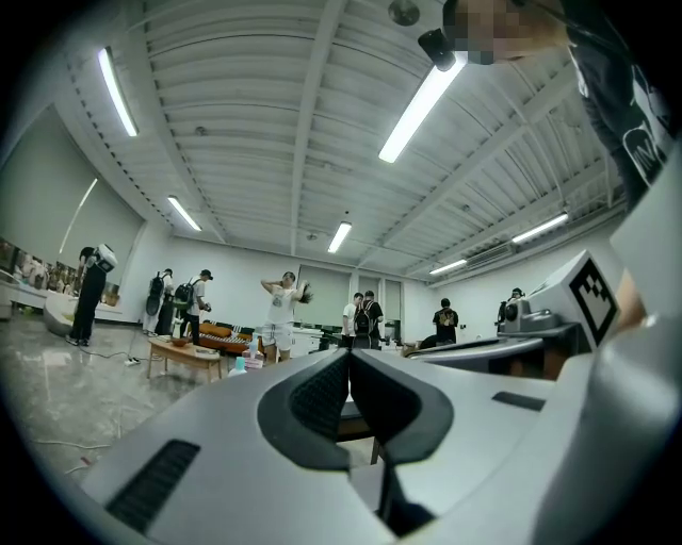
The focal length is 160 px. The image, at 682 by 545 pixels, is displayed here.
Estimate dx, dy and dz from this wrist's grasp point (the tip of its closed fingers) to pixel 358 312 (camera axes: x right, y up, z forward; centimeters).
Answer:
(24.7, -63.6, 257.2)

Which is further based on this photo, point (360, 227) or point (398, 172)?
point (360, 227)

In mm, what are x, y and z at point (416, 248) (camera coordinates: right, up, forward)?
(1767, 576, 3702)

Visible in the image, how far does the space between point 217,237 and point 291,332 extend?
139.43 inches

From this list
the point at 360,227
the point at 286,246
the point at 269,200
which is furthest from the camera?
the point at 286,246

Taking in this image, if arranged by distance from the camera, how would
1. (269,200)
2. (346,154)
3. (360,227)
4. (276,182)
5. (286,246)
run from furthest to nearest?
(286,246) → (360,227) → (269,200) → (276,182) → (346,154)

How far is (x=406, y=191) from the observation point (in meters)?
2.118

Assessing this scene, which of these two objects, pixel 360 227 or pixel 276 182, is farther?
pixel 360 227

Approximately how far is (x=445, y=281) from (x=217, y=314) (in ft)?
20.993

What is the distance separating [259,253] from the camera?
4.001 meters

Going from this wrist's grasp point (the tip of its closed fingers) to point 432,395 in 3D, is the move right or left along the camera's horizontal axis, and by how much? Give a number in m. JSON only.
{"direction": "right", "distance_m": 0.028}

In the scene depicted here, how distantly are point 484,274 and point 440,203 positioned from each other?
2911mm

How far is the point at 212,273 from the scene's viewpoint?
3.426 m

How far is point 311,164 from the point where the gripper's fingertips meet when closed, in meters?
2.264

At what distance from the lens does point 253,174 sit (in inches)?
75.32

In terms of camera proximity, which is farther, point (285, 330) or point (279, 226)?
point (279, 226)

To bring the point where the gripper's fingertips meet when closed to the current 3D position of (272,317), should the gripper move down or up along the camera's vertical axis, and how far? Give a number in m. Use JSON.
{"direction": "down", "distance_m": 0.524}

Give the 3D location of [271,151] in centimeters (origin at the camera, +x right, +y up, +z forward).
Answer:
(-89.0, 148.6, 160.5)

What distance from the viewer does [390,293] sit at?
495.6 centimetres

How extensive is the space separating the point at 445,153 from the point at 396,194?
889 millimetres

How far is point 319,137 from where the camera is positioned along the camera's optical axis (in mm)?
1463

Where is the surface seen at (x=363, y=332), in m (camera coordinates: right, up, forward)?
(0.326, -0.977, 2.479)

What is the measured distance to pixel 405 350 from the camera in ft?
13.841

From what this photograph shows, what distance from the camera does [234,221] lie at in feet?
9.974

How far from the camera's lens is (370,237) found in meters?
3.447

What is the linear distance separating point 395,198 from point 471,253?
9.351 ft

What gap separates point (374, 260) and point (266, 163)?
3455mm
